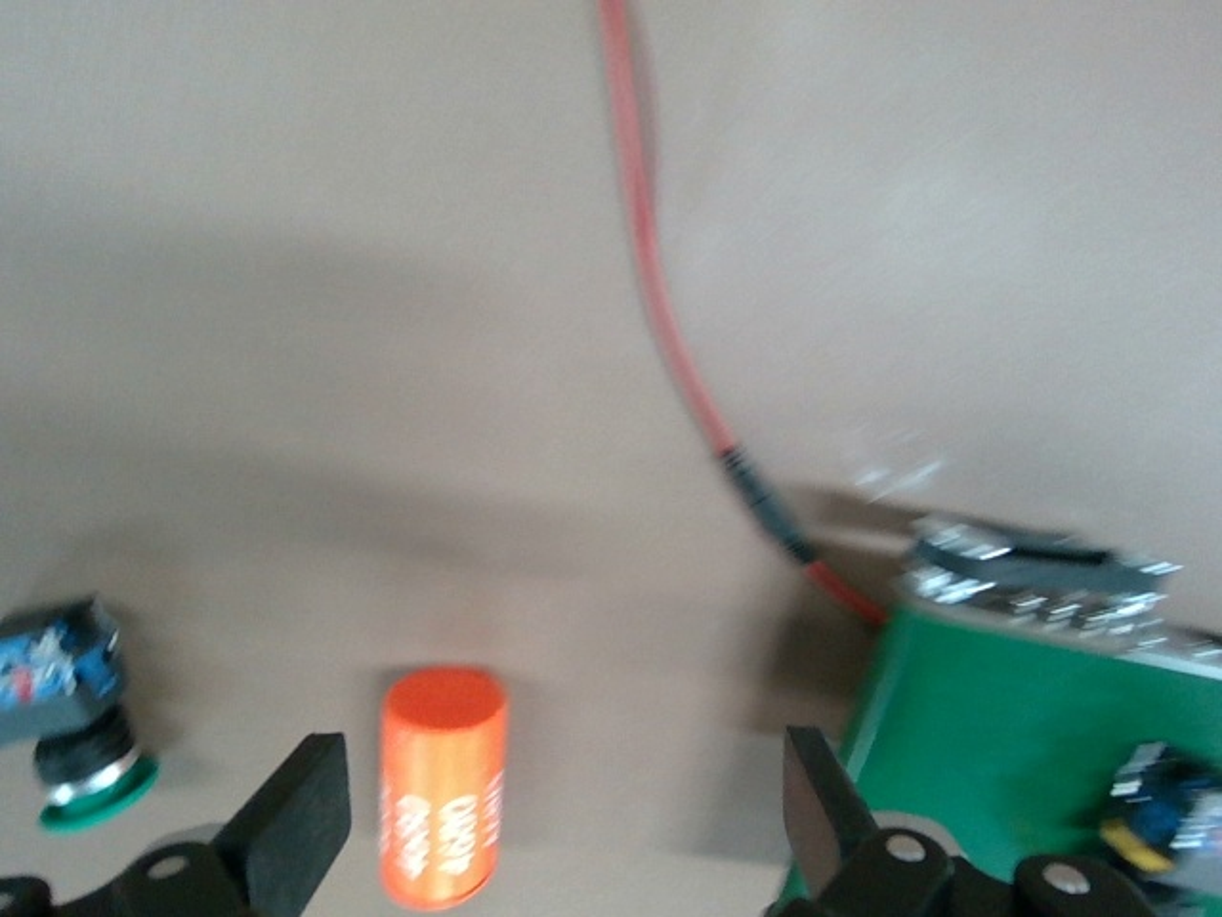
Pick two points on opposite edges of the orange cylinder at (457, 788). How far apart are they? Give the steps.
Actual span ~ 4.6 cm
Opposite edges: (380, 788), (503, 788)
Apparent span = 503 - 380 = 123 px
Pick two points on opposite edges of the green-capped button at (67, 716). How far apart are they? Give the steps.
Actual span ~ 8.4 cm
Opposite edges: (37, 608), (98, 823)
Apparent span = sqrt((98 - 37)**2 + (823 - 608)**2) = 223 px
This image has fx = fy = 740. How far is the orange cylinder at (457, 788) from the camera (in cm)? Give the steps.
Depth = focal length * actual span / apparent span = 740 * 4.6 / 123 = 27.7 cm
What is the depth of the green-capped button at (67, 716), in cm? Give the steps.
Depth = focal length * actual span / apparent span = 740 * 8.4 / 223 = 27.9 cm
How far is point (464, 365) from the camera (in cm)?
26.7
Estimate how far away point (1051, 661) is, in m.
0.26
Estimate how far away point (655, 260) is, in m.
0.26
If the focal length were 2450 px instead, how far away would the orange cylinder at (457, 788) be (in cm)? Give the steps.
Depth = focal length * actual span / apparent span = 2450 * 4.6 / 123 = 91.6 cm
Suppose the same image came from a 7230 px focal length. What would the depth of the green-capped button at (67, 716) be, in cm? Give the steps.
Depth = focal length * actual span / apparent span = 7230 * 8.4 / 223 = 272.3 cm
